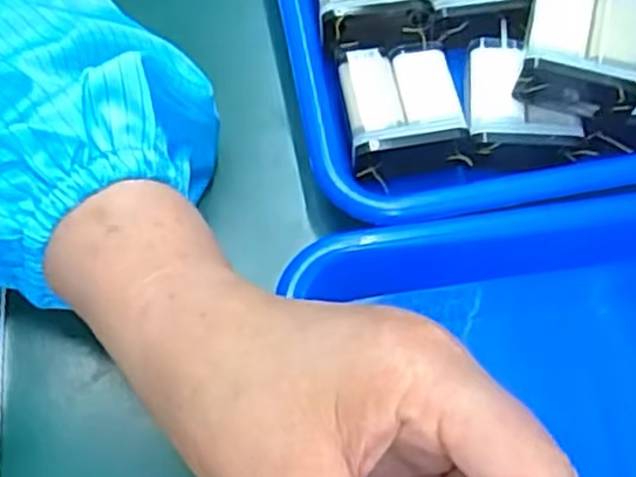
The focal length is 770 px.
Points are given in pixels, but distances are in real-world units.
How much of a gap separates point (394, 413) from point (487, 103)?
7.00 inches

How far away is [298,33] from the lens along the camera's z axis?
332 mm

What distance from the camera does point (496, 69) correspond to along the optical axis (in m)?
0.327

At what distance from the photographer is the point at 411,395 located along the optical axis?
18.0cm

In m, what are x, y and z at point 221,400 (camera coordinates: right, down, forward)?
(-0.024, 0.041, 0.190)

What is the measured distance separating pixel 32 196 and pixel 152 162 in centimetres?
3.9

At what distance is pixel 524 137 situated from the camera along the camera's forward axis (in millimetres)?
316

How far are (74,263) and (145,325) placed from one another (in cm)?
3.6

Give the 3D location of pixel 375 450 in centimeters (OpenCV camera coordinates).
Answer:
(1.4, 5.3, 18.9)

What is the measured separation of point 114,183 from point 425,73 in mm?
149

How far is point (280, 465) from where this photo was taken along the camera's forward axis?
18.2cm

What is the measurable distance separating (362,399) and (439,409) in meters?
0.019

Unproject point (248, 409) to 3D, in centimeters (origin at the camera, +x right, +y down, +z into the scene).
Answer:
(-1.7, 4.2, 18.7)

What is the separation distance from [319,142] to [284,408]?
149 mm

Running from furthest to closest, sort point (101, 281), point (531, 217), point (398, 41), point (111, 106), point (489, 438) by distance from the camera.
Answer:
1. point (398, 41)
2. point (531, 217)
3. point (111, 106)
4. point (101, 281)
5. point (489, 438)

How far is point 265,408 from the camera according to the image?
18.6 cm

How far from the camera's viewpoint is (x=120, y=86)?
253 mm

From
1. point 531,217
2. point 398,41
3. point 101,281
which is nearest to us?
point 101,281

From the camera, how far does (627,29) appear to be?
31.0 centimetres

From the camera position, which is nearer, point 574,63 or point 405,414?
point 405,414

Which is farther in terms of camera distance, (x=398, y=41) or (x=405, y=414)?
(x=398, y=41)

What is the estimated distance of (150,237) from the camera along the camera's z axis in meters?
0.231

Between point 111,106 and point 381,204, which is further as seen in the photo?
point 381,204
